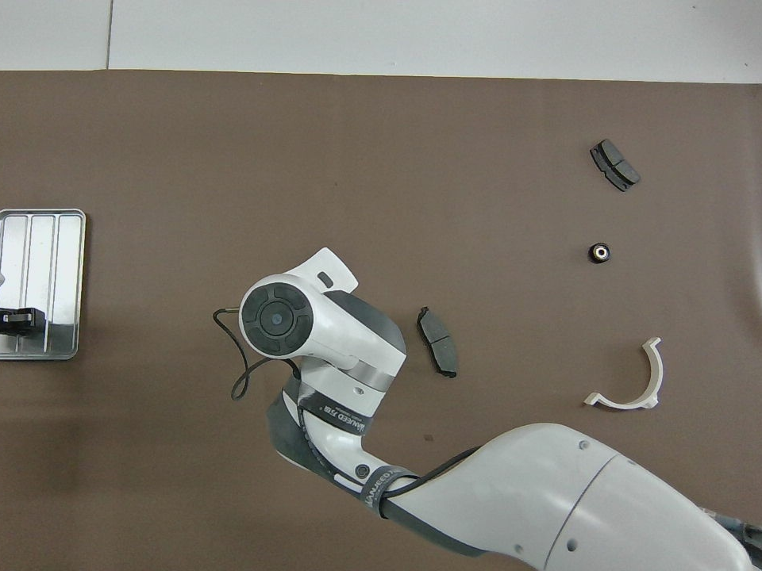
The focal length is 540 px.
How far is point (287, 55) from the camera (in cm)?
93.7
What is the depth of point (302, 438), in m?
0.55
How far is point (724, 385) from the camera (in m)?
0.86
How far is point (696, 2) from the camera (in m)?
0.96
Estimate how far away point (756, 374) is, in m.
0.86
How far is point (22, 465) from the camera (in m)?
0.83
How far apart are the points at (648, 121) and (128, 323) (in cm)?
93.0
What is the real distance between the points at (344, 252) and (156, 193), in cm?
32.5
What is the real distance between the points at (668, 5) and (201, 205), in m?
0.89
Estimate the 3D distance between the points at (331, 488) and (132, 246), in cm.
50.1
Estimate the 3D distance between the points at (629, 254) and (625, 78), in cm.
30.9
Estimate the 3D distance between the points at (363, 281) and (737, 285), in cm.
60.9
